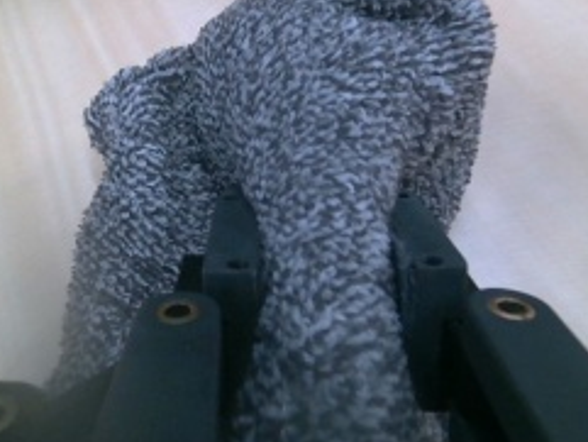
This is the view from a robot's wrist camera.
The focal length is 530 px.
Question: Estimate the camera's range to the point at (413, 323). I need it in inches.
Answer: 2.7

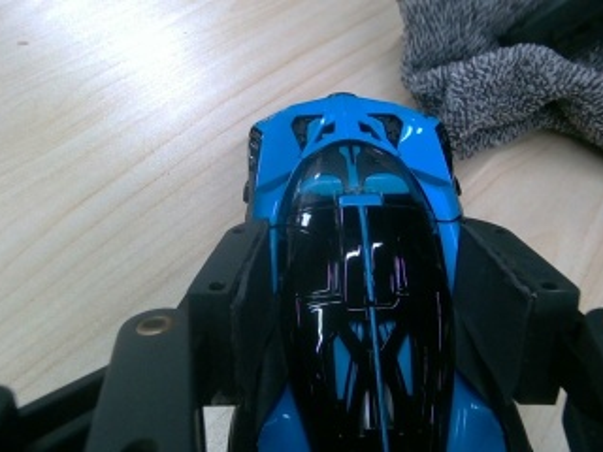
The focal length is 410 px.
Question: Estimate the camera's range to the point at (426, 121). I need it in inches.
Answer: 5.5

